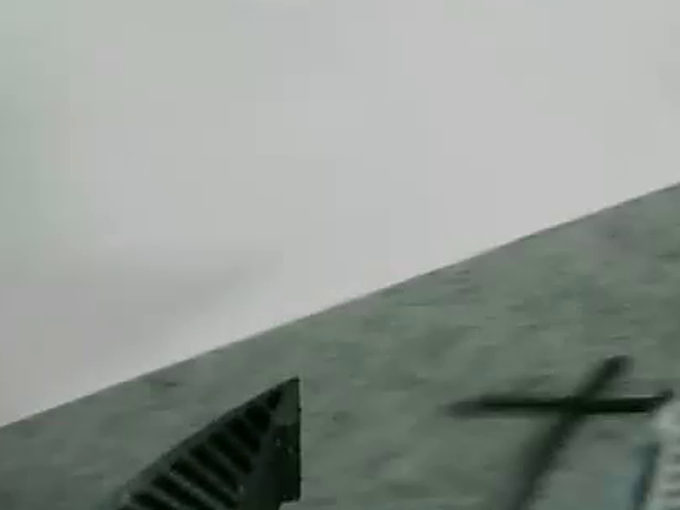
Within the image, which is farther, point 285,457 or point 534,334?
point 534,334

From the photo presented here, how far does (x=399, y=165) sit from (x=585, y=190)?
8.9 cm

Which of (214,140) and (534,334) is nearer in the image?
(214,140)

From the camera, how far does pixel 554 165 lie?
0.31 metres

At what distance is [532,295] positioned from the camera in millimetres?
309

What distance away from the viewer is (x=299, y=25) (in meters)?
0.24

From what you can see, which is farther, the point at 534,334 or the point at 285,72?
the point at 534,334

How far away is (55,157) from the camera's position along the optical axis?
0.25 metres

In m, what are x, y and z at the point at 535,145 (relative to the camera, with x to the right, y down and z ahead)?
(0.078, -0.043, 0.302)

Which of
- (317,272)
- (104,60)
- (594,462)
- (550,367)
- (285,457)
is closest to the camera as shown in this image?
(285,457)

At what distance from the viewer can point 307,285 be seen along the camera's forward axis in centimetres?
32.1

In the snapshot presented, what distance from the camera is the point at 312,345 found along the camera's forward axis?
31.8 centimetres

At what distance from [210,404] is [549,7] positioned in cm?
19.9

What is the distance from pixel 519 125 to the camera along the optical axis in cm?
29.3

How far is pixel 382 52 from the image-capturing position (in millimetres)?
258

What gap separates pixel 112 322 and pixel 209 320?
0.04 m

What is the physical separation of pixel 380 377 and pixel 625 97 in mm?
145

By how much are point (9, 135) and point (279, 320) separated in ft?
0.44

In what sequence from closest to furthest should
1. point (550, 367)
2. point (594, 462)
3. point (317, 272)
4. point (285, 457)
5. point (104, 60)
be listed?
point (285, 457) < point (104, 60) < point (594, 462) < point (550, 367) < point (317, 272)

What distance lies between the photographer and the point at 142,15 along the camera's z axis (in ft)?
0.75

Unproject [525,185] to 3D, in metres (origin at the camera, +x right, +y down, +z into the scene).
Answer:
(0.077, -0.028, 0.314)

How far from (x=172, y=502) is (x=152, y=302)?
21.8 centimetres

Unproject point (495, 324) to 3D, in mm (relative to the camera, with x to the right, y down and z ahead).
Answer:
(63, 28, 304)
